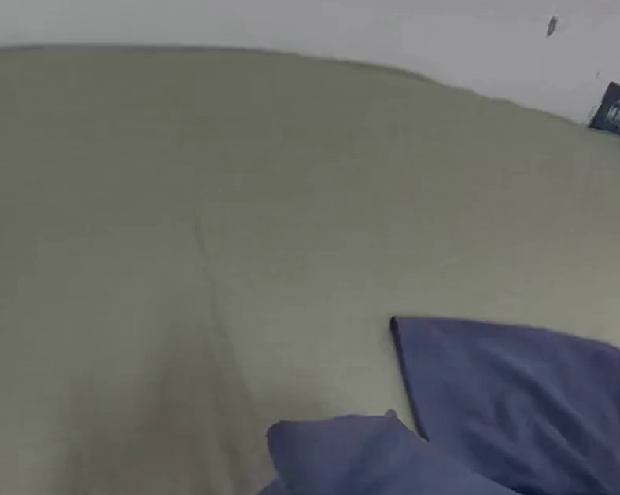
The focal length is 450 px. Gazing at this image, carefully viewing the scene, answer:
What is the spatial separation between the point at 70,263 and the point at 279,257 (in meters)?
0.155

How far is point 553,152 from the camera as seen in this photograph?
675mm

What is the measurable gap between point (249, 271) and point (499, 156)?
1.430ft

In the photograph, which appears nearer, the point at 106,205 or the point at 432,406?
the point at 432,406

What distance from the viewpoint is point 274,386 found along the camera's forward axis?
0.249 metres

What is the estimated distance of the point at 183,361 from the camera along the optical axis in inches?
9.86

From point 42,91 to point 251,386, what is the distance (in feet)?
1.723

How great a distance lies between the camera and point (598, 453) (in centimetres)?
22.6

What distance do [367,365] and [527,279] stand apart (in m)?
0.202

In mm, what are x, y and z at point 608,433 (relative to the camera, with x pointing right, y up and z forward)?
(205, -119, 240)

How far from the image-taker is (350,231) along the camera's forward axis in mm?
377

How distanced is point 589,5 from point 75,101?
3.244ft

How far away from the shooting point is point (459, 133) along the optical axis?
62.4 centimetres

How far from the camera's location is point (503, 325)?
0.307 metres

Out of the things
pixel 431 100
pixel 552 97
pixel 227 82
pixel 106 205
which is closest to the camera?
pixel 106 205

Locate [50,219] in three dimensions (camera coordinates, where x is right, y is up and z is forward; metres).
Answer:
(-0.209, 0.029, 0.326)

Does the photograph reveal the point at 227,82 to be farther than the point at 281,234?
Yes

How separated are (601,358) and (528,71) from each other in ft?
2.600

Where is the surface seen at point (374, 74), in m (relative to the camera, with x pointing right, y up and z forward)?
(0.114, 0.321, 0.782)

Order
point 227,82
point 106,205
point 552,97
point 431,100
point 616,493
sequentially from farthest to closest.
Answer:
point 552,97, point 431,100, point 227,82, point 106,205, point 616,493

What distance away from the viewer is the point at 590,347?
11.88 inches

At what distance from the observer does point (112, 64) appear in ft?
2.073
